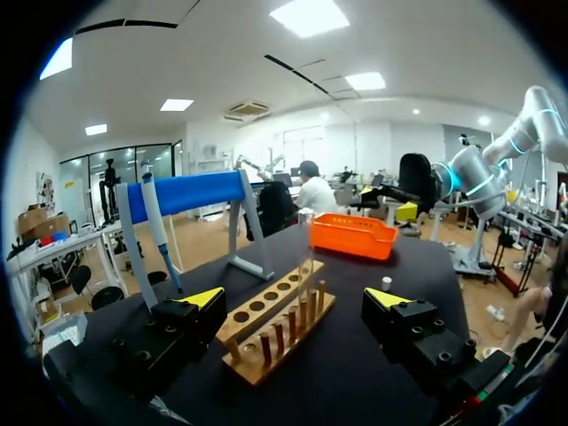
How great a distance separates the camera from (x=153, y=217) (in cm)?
23.6

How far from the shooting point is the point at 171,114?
10.045 ft

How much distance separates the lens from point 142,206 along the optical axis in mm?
241

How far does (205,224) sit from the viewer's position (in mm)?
3846

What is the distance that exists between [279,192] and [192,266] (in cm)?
145.7

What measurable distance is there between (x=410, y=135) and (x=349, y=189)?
276.3 centimetres

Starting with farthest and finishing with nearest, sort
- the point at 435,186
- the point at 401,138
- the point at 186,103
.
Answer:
the point at 401,138
the point at 186,103
the point at 435,186

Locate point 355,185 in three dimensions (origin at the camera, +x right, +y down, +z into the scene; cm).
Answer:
(141.2, -84.9, 407.6)

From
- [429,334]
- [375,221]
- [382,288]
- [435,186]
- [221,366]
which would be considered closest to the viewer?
[429,334]

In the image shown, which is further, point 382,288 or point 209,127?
point 209,127

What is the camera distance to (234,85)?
2.47 m

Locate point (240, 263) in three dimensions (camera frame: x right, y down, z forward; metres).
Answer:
(-0.148, 0.115, 0.512)

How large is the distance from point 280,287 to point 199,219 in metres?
4.57

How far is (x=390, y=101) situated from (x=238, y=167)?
3.30 m

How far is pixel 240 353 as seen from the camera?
0.22 m

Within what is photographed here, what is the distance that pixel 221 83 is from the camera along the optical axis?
2.32 m

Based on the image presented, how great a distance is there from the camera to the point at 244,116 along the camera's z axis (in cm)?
428.5

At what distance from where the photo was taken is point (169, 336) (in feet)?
0.16

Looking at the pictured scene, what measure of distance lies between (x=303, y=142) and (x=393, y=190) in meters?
5.99

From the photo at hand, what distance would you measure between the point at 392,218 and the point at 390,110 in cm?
331.8

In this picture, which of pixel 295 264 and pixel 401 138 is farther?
pixel 401 138

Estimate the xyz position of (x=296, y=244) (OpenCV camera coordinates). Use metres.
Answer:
(0.013, 0.080, 0.676)

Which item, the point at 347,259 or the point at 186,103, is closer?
the point at 347,259
